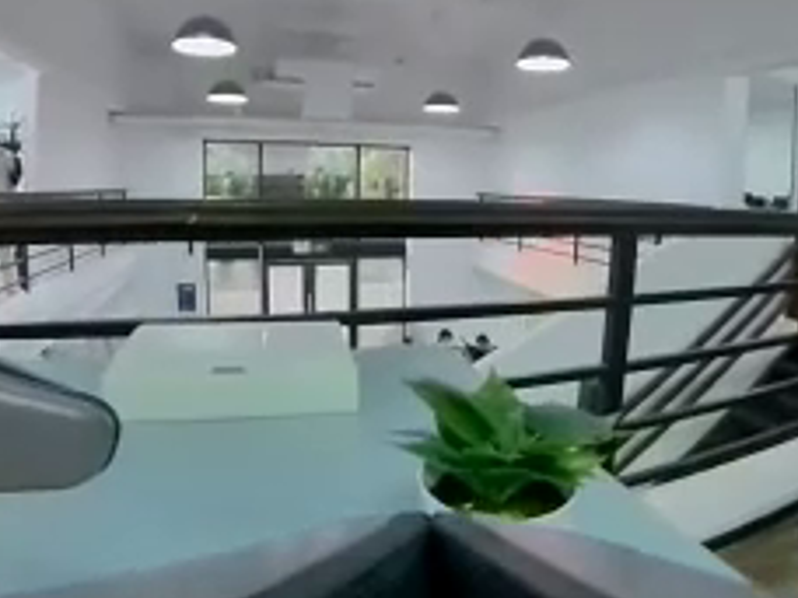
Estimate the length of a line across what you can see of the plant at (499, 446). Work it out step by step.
True span ≈ 12.3 cm
Endpoints: (424, 435), (604, 463)
Span in pixels = √((604 − 424)² + (463 − 435)²) = 182 px
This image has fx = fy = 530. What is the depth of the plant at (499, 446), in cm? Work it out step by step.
Distance = focal length × true span / span in pixels = 530 × 12.3 / 182 = 35.8 cm
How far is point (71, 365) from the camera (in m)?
0.753
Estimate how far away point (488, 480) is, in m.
0.337
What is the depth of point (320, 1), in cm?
560.1
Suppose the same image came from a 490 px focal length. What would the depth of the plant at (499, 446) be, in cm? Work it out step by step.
Distance = focal length × true span / span in pixels = 490 × 12.3 / 182 = 33.1 cm
